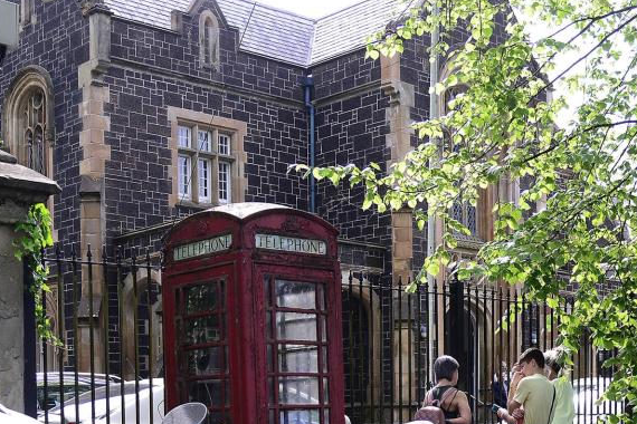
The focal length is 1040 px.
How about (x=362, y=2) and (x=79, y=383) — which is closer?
(x=79, y=383)

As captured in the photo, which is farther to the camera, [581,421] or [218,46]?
[218,46]

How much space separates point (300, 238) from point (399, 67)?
18.3 meters

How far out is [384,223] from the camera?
972 inches

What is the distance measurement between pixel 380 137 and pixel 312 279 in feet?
59.4

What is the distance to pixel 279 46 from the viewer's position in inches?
1073

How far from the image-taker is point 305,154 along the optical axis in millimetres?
26421

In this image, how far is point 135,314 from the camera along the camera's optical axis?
926 cm

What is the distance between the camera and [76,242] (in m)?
21.8

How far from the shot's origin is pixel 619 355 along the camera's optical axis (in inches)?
324

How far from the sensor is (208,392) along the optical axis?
23.7 feet

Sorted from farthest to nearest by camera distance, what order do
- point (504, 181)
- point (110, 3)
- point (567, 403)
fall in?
point (504, 181) → point (110, 3) → point (567, 403)

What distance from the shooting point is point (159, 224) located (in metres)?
20.6

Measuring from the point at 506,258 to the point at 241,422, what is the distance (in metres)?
2.29

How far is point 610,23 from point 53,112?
1589cm

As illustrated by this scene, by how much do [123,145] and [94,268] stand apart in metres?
2.72

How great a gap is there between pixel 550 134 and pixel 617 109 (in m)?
0.58

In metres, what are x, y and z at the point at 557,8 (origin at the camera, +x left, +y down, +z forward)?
(-2.09, -1.79, 9.18)

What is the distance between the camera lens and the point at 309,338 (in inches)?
288

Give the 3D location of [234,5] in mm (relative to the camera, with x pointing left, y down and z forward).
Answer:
(2268, -5563, 27924)

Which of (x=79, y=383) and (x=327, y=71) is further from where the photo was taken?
(x=327, y=71)

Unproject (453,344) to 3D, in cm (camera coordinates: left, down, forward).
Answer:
(-134, 131, 1028)

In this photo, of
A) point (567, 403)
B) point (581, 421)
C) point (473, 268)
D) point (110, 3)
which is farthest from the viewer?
point (110, 3)
